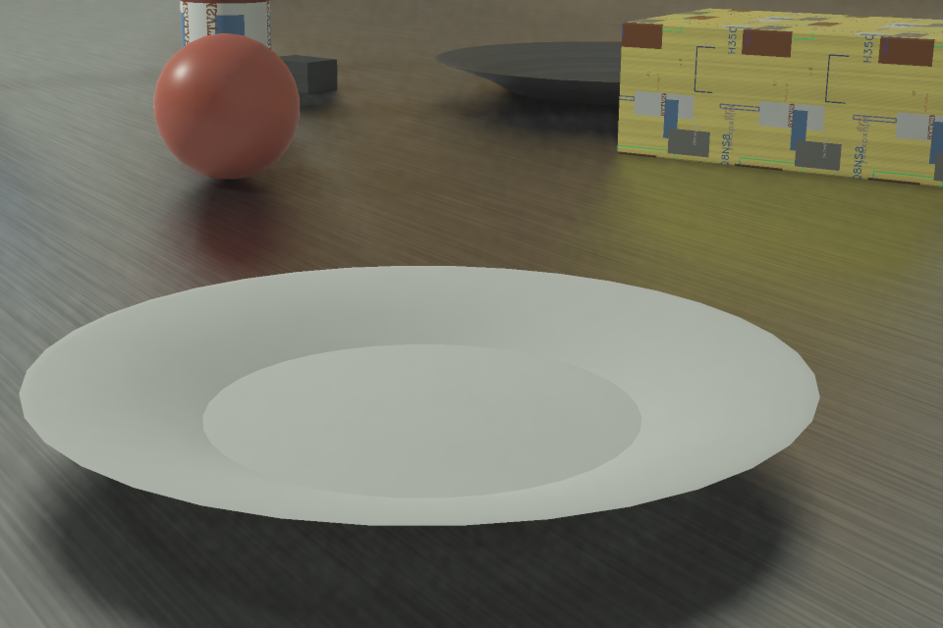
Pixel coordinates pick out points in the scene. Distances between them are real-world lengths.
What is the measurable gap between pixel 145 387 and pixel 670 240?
26.0cm

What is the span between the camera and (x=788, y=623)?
0.259 m

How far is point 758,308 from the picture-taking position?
18.08 inches

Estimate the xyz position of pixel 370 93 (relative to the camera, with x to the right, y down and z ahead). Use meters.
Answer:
(-0.068, -0.149, 0.955)

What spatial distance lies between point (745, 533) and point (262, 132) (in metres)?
0.389

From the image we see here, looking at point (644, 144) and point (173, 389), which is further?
point (644, 144)

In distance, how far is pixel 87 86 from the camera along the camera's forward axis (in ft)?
3.195

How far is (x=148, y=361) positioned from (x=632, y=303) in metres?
0.138

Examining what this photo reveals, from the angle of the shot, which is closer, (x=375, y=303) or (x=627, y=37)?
(x=375, y=303)

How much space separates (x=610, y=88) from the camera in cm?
87.8

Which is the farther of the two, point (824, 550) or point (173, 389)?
point (173, 389)

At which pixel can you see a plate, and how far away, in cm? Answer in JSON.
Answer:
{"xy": [419, 395], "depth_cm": 36.3}

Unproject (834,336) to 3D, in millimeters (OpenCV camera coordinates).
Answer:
(111, 7, 431)

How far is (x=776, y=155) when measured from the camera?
0.695m

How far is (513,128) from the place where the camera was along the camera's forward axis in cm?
81.8

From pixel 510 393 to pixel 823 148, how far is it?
369mm

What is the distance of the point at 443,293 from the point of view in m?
0.425

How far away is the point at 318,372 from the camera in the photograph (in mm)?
380
